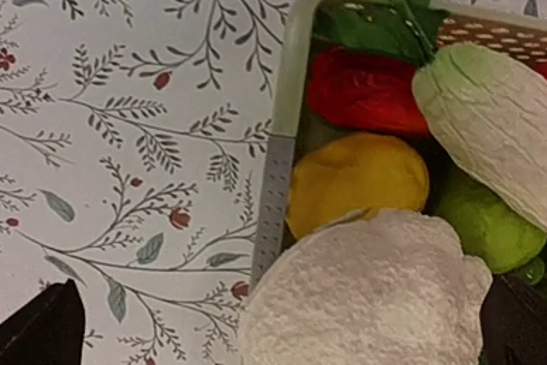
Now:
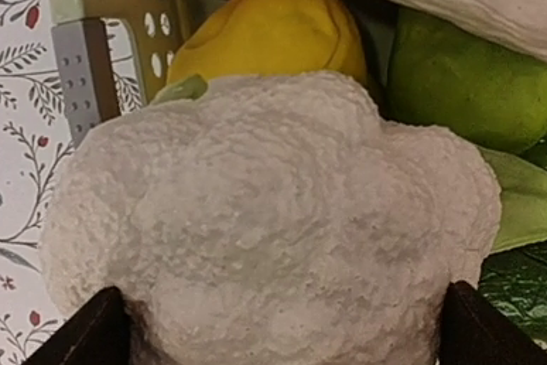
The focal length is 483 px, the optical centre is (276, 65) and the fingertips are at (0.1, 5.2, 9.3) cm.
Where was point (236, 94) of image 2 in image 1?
[404, 227]
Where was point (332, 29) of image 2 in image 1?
[424, 181]
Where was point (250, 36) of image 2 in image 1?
[382, 174]
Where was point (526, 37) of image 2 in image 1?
[544, 215]
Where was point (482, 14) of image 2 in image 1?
[527, 199]
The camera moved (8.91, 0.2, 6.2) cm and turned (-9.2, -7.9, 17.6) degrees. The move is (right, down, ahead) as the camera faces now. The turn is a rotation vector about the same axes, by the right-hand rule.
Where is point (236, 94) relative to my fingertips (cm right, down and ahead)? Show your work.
Match in image 1: (404, 227)
Lens distortion: noticeable, but triangulation still works here
Corrected for the turn = (404, 227) rotated by (9.2, 7.9, -17.6) degrees = (505, 95)
Shift in x = 505 − 236 = 269 px
Pixels from centre = 505 − 276 = 229 px
Depth = (focal length × move right − pixels from centre × move ahead) ÷ shift = (483 × 8.91 − 229 × 6.2) ÷ 269 = (4303.53 − 1419.8) ÷ 269 = 2883.73 ÷ 269 = 10.7 cm
Right of the camera = (x − centre x) × depth ÷ focal length = (236 − 276) × 10.7 ÷ 483 = -0.9 cm
Down from the camera = (y − centre y) × depth ÷ focal length = (94 − 65) × 10.7 ÷ 483 = 0.6 cm
Offset = (right, down, depth) − fingertips = (-0.9, 0.6, 10.7) − (0.1, 5.2, 9.3) = (-1.0, -4.6, 1.4) cm
Would closing now pinch that exact spot? no
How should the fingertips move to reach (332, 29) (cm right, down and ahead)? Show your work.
Match in image 1: (424, 181)
Lens distortion: too large to triangulate
Estimated depth ≈ 14.3 cm
Right of the camera = (x − centre x) × depth ÷ focal length = (332 − 276) × 14.3 ÷ 483 = 1.7 cm
Down from the camera = (y − centre y) × depth ÷ focal length = (29 − 65) × 14.3 ÷ 483 = -1.1 cm
Offset = (right, down, depth) − fingertips = (1.7, -1.1, 14.3) − (0.1, 5.2, 9.3) = (1.6, -6.3, 5.0) cm
Would closing now pinch that exact spot? no
